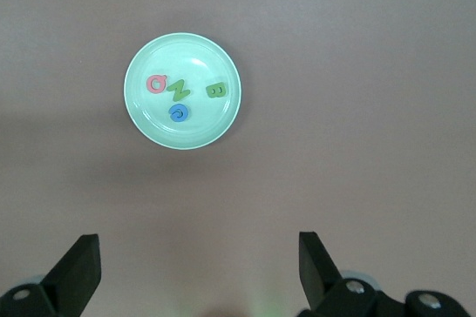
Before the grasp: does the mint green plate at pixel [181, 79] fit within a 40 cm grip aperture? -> Yes.
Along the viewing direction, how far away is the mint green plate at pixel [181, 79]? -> Approx. 58.6 cm.
